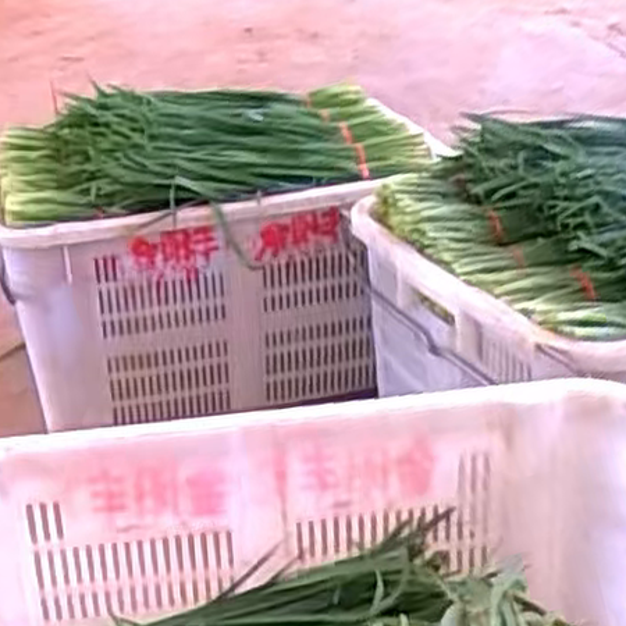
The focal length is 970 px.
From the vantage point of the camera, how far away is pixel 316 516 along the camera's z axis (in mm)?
887

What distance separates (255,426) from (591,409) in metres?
0.298

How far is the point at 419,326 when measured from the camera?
1.227 metres

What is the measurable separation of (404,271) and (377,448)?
14.38 inches

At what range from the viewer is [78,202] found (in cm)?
130.3

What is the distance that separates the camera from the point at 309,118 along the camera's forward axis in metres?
1.623

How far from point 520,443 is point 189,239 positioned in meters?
0.607

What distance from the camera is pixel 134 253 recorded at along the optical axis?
1.335 m

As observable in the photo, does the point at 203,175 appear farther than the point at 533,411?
Yes

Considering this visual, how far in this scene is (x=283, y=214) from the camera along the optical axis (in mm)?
1367

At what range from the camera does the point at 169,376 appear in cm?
147.4

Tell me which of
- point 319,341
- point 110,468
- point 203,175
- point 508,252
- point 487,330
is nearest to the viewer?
point 110,468

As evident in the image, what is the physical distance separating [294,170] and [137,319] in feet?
1.031

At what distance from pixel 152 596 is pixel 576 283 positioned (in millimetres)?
555

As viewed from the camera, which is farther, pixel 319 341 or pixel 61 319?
pixel 319 341

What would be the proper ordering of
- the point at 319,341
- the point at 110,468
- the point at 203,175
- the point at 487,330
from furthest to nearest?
the point at 319,341 → the point at 203,175 → the point at 487,330 → the point at 110,468

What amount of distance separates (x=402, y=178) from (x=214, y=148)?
0.893 feet

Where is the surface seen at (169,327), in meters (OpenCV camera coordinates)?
(-0.211, 0.021, 1.422)

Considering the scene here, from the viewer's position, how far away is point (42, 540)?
33.43 inches

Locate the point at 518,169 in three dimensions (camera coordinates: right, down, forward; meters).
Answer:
(0.256, -0.182, 1.248)

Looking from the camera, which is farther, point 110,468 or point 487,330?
point 487,330

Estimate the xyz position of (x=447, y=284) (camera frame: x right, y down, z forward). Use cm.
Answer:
(15.1, -3.3, 112.7)

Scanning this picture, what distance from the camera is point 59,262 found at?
4.258 feet
